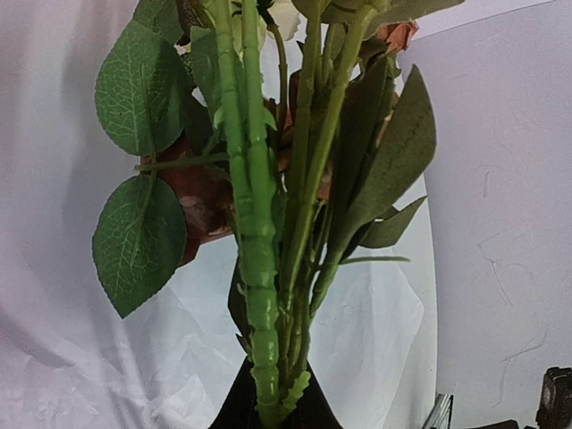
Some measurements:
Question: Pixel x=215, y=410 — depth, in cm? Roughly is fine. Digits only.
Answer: 15

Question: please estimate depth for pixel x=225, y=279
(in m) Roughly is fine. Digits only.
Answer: 0.18

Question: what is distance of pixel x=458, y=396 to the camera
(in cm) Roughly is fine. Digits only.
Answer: 49

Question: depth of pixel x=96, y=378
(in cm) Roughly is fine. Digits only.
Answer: 11

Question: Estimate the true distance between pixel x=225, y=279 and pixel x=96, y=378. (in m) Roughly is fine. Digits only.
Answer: 0.09

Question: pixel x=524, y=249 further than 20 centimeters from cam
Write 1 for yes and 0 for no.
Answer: 1

